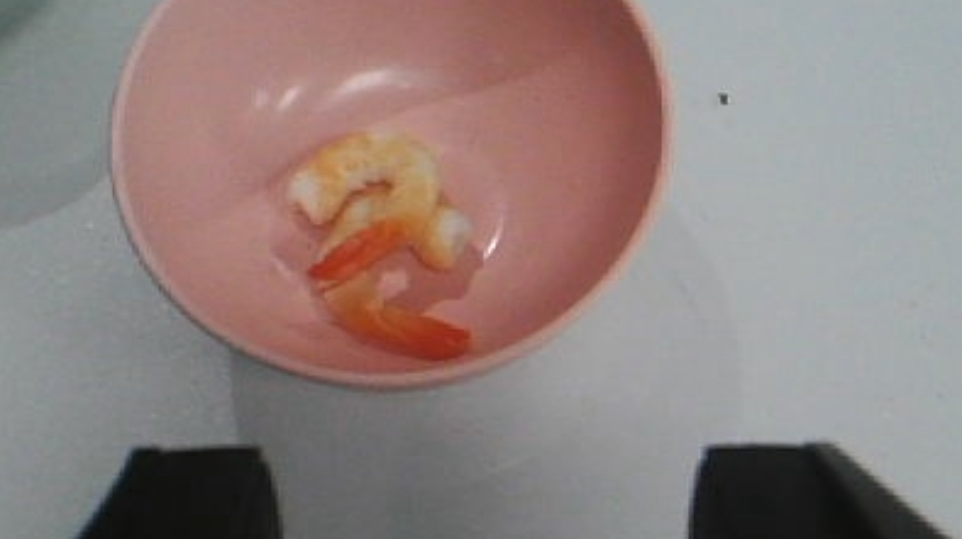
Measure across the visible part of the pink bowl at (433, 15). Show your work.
True size ~ 13.2 cm
Opposite edges: (113, 137), (665, 137)
Size in pixels = 665 - 113 = 552 px
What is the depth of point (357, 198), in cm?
32.7
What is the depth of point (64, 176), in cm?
35.1
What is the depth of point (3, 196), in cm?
34.9
